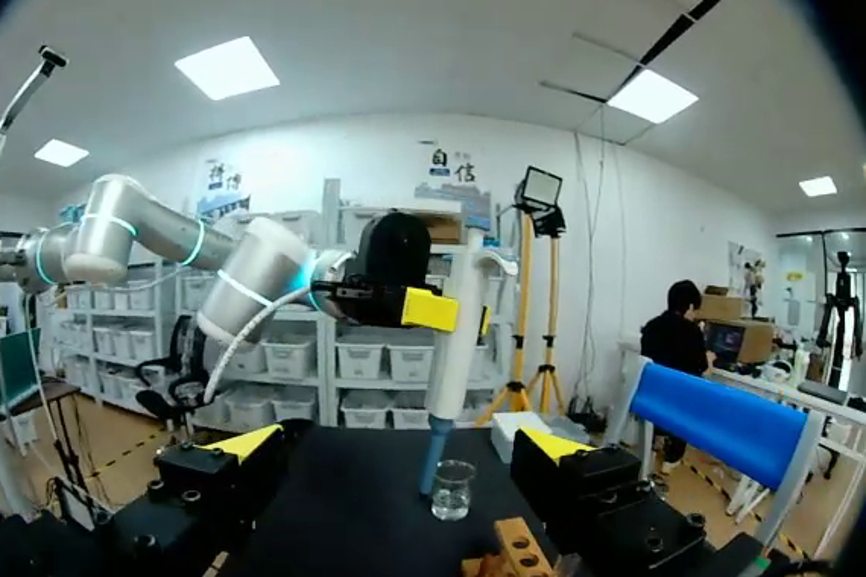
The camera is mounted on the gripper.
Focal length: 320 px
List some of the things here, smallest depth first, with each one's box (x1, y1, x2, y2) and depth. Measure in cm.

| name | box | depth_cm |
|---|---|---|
| glass beaker | [431, 460, 476, 521] | 41.6 |
| white box | [491, 411, 552, 465] | 62.8 |
| yellow tripod | [476, 214, 533, 427] | 179.9 |
| white plastic bin | [387, 331, 435, 383] | 187.1 |
| white plastic bin | [261, 334, 314, 380] | 187.4 |
| white plastic bin | [225, 386, 275, 433] | 191.2 |
| white plastic bin | [336, 331, 384, 380] | 191.5 |
| white plastic bin | [231, 343, 267, 375] | 193.0 |
| yellow tripod | [527, 237, 565, 415] | 195.8 |
| white box | [129, 328, 156, 363] | 195.9 |
| white plastic bin | [128, 279, 155, 311] | 196.3 |
| white plastic bin | [272, 387, 316, 422] | 199.9 |
| white plastic bin | [392, 392, 430, 430] | 200.2 |
| white plastic bin | [340, 390, 390, 428] | 201.4 |

